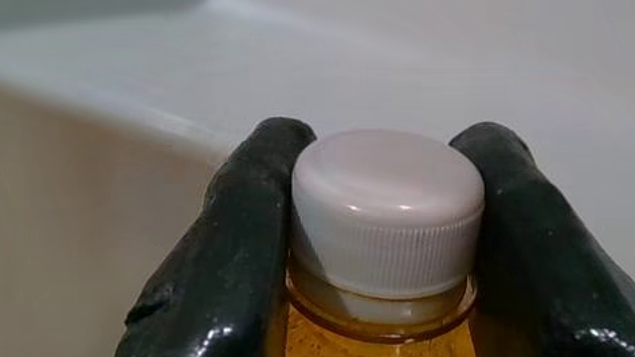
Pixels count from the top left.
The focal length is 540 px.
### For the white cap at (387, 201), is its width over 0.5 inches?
Yes

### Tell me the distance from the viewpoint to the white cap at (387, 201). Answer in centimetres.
Estimated at 7.1 centimetres.

